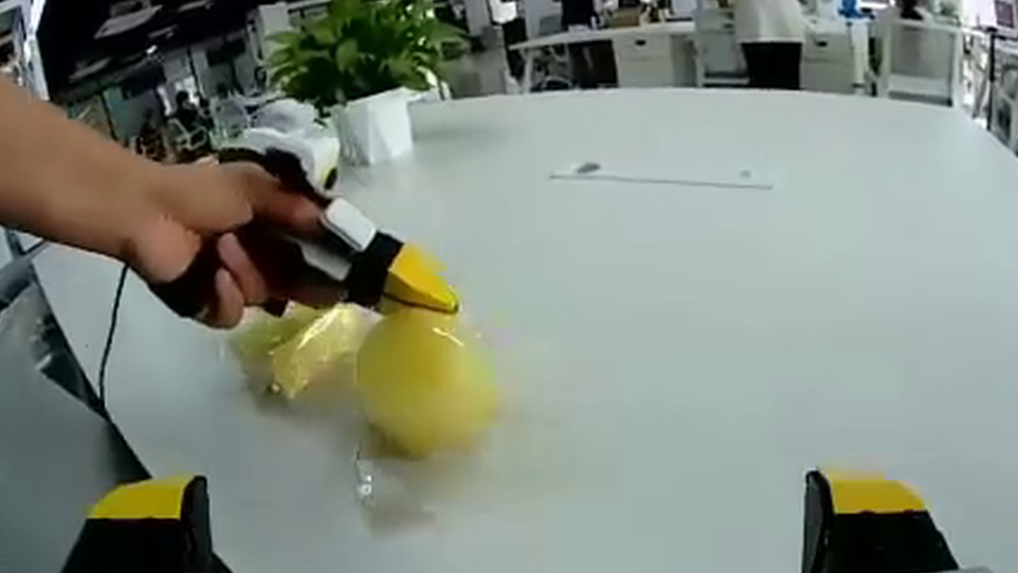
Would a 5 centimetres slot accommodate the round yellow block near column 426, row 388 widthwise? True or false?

false

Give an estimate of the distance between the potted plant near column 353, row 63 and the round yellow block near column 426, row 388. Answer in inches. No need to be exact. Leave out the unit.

27

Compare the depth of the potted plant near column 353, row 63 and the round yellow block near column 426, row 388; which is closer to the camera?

round yellow block

